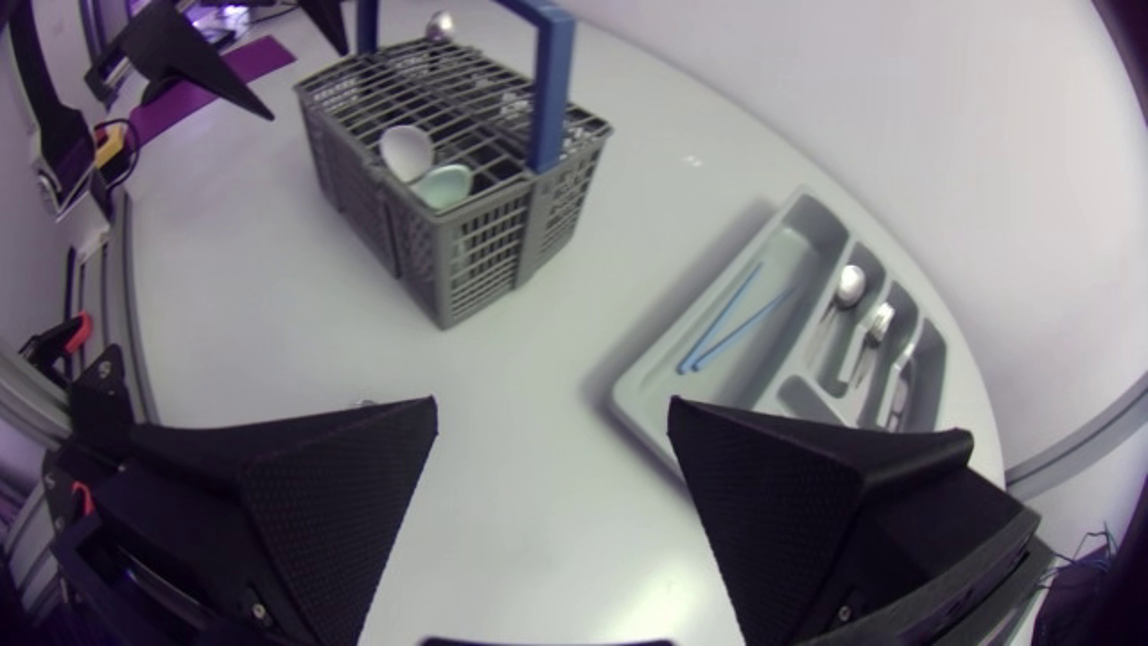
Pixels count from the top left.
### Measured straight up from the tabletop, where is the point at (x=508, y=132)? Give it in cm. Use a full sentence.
The point at (x=508, y=132) is 12.4 centimetres above the tabletop.

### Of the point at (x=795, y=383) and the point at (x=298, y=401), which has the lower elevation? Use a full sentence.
Of the point at (x=795, y=383) and the point at (x=298, y=401), the point at (x=298, y=401) is lower.

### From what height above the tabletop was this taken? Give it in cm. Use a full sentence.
The lens's height over the tabletop is 26.4 centimetres.

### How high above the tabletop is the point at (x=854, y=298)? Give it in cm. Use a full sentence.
The point at (x=854, y=298) is 1.6 centimetres above the tabletop.

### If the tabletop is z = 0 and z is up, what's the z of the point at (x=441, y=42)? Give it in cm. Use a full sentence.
Relative to the tabletop, the height of the point at (x=441, y=42) is 12.4 centimetres.

